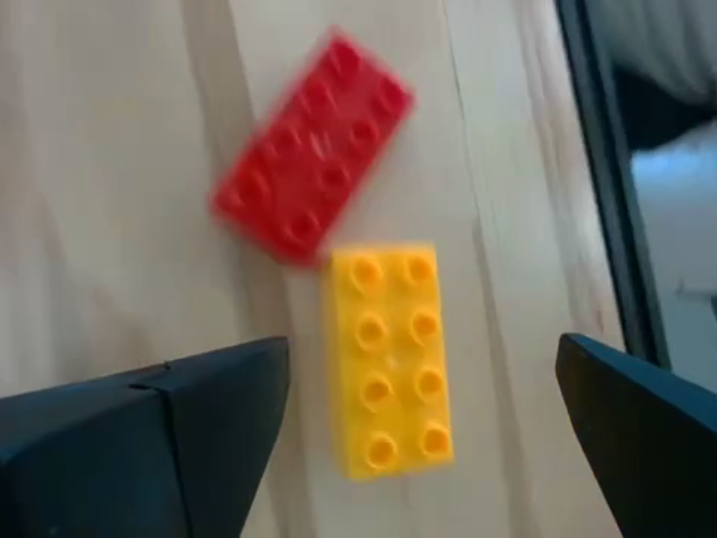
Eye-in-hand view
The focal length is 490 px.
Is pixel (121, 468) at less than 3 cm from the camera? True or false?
False.
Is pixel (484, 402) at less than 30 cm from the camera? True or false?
True.
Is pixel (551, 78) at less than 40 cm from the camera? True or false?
True.
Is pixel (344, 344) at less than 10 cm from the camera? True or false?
False.
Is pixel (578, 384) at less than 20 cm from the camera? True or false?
True.
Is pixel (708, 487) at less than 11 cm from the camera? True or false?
True.
